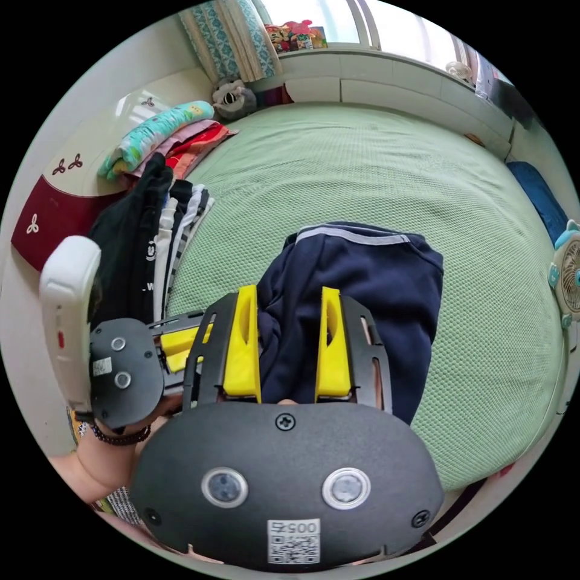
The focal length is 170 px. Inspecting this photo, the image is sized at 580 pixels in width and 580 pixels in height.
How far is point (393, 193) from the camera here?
28.0cm

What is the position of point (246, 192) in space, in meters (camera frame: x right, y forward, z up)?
(-0.111, 0.359, 0.249)

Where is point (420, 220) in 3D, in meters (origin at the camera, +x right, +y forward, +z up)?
(0.245, 0.251, 0.142)

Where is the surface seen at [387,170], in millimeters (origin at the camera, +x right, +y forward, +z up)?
(237, 314, 311)

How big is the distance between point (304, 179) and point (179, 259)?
330 millimetres

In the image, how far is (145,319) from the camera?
0.759ft

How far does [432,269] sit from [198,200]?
1.545ft

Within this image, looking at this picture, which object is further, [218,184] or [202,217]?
[218,184]

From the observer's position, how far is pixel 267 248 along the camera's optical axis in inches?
11.31

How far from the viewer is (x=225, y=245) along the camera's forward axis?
0.31m

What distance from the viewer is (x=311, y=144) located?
417 mm

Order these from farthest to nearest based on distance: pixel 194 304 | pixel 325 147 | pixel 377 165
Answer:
1. pixel 325 147
2. pixel 377 165
3. pixel 194 304

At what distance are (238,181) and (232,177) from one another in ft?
0.17

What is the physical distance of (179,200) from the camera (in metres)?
0.28

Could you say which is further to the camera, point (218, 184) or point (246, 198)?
point (218, 184)

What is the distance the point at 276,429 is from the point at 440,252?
33.8 centimetres

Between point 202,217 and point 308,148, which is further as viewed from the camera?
point 308,148

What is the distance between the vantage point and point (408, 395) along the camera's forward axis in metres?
0.16

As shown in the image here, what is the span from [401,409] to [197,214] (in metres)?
0.52

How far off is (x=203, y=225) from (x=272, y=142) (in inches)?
17.55

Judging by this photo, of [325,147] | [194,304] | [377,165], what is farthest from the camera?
[325,147]

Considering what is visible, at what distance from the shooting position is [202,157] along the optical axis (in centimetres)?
55.3

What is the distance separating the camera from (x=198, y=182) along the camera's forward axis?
18.60 inches
